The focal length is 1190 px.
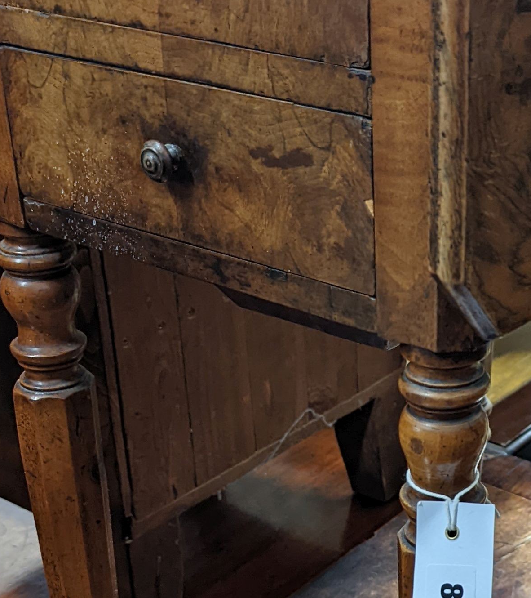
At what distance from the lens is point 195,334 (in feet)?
4.67

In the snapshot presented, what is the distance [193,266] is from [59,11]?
16 cm

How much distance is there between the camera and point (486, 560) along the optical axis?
63 cm

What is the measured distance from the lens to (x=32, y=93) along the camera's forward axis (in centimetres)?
76

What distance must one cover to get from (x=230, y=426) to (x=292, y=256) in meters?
0.91

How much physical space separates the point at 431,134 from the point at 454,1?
0.20 ft

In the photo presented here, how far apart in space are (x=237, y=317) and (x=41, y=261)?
654 mm

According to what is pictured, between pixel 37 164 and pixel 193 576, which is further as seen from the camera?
pixel 193 576

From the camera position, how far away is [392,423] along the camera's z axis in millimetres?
1840

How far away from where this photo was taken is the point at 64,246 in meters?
0.83

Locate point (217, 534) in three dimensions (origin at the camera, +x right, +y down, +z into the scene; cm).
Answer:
(-7, 36, 181)

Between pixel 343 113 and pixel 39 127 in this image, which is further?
pixel 39 127

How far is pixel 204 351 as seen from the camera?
4.74 feet

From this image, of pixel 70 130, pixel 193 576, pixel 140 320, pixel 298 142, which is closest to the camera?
pixel 298 142

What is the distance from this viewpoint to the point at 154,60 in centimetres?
67

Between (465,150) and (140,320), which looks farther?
(140,320)

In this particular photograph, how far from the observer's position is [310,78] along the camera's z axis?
0.59 m

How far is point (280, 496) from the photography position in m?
1.91

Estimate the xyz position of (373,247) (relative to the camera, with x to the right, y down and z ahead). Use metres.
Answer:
(0.05, -0.03, 0.59)

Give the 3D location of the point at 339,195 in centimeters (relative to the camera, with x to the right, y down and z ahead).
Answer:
(4, -5, 60)

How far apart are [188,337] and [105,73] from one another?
0.73m

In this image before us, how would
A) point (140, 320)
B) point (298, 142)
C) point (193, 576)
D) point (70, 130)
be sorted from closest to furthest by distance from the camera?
point (298, 142), point (70, 130), point (140, 320), point (193, 576)

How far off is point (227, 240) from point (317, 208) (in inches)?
3.0
